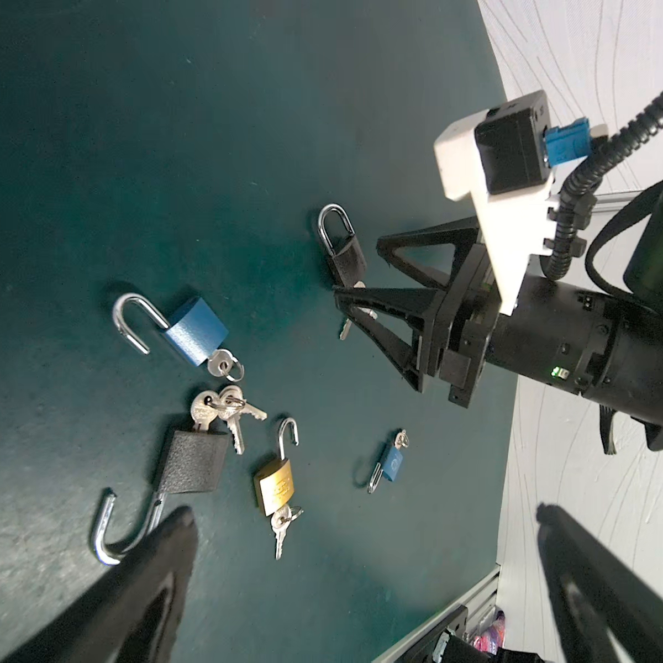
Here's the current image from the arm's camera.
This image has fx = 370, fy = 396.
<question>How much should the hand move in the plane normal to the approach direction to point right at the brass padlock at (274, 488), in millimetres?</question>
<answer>55 to the left, 107 down</answer>
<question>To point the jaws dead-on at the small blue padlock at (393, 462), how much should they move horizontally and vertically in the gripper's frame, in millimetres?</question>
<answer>30 to the right, 184 down</answer>
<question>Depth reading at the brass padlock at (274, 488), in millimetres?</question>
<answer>235</answer>
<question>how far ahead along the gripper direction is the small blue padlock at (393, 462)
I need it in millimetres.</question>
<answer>196</answer>
